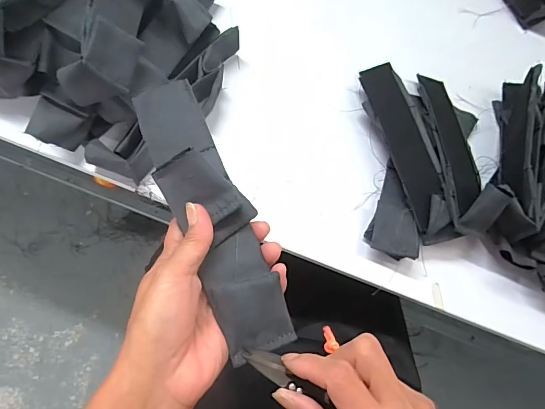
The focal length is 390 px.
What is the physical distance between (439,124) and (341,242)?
17.0 cm

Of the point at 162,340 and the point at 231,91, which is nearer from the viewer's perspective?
the point at 162,340

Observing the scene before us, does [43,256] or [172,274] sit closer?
[172,274]

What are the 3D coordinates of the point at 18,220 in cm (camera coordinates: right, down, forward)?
(-74.4, 4.8, 109.7)

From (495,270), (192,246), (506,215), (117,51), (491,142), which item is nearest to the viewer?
(192,246)

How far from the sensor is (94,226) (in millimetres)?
1132

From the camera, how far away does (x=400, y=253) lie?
406 millimetres

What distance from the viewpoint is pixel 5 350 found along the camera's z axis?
1.039 m

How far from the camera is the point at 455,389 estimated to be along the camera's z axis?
1.251 meters

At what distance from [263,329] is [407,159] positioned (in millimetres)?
261

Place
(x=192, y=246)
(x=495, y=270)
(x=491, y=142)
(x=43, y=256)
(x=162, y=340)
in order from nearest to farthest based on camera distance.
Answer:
(x=162, y=340) → (x=192, y=246) → (x=495, y=270) → (x=491, y=142) → (x=43, y=256)

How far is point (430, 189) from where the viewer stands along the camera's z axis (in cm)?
41.1

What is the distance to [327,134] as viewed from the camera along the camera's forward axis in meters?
0.465

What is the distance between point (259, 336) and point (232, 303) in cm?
2.9

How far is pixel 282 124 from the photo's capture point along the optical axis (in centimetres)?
46.1

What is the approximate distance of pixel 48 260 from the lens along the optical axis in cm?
109.6

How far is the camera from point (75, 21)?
1.101 ft

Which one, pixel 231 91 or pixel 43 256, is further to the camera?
pixel 43 256

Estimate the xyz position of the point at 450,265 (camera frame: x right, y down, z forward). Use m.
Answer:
(0.193, 0.066, 0.443)

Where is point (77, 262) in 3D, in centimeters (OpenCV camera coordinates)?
(-56.8, 16.8, 110.5)

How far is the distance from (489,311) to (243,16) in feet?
1.448

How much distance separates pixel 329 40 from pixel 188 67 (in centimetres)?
19.9

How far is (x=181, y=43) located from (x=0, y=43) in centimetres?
16.4
